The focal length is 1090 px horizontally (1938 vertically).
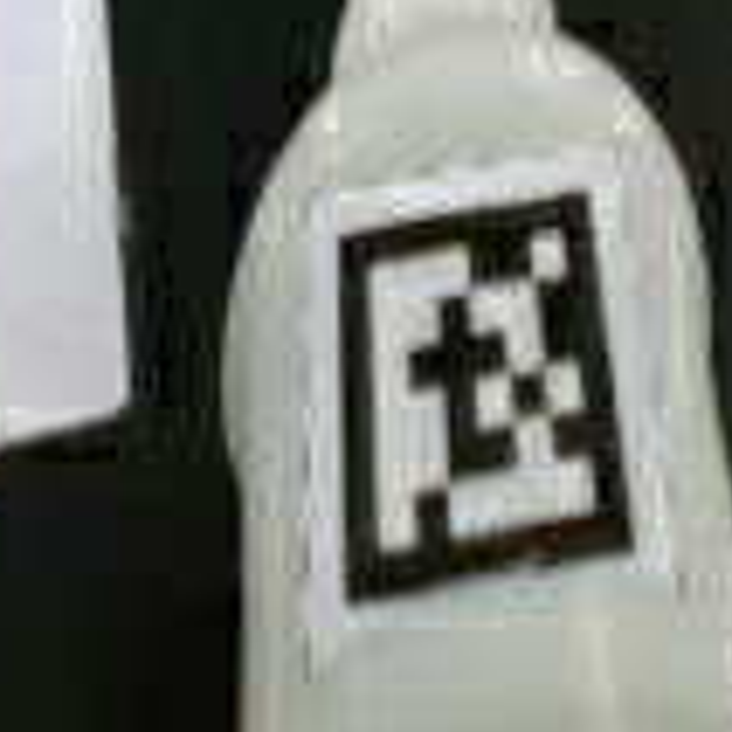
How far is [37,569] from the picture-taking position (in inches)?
4.78

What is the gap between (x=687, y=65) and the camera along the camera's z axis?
0.455 feet

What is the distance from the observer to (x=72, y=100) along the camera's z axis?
0.462 ft

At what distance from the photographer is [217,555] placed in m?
0.121

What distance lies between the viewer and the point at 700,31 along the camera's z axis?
0.460 feet

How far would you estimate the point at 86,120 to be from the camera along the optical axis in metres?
0.140
